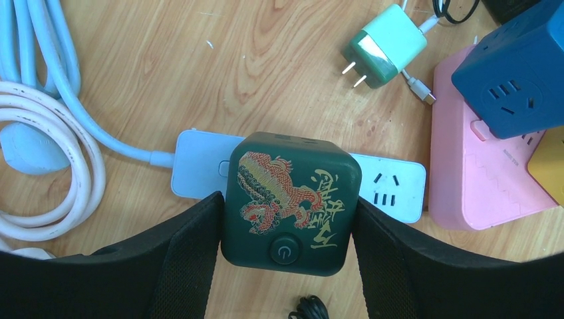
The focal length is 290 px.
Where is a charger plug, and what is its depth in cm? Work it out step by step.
Position in the image: (384, 46)
Opposite edges: (361, 30), (399, 72)
Size in the image = √((399 − 361)² + (72 − 30)²) = 57 px
Actual size ≈ 4.0 cm
Depth = focal length × actual size ÷ size in the image = 290 × 4.0 ÷ 57 = 20.4 cm
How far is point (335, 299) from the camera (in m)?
0.22
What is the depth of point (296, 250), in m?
0.12
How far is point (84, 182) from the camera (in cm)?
16.9
